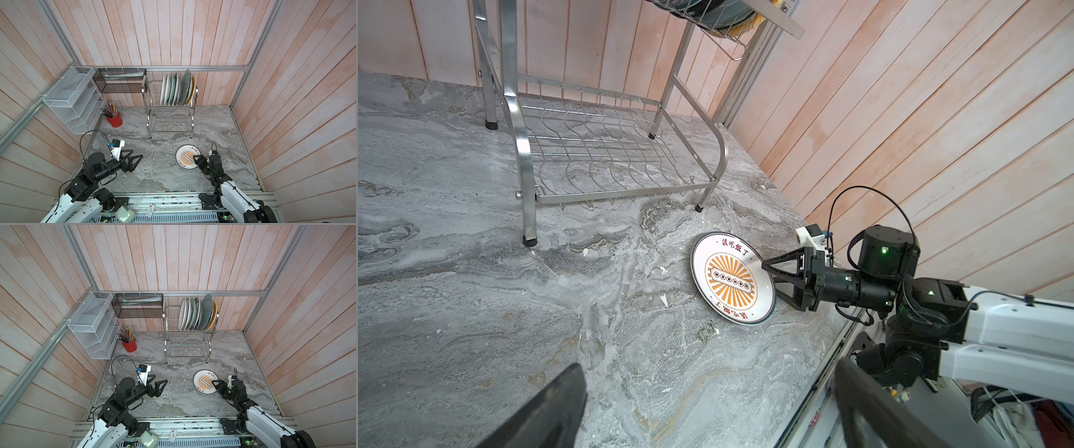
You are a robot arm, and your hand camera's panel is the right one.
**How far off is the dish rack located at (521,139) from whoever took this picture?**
0.252 m

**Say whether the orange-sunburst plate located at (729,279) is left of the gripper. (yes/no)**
no

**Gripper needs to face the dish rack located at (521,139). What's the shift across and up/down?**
left: 0.186 m and up: 0.051 m

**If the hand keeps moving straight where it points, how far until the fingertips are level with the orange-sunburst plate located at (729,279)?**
0.316 m

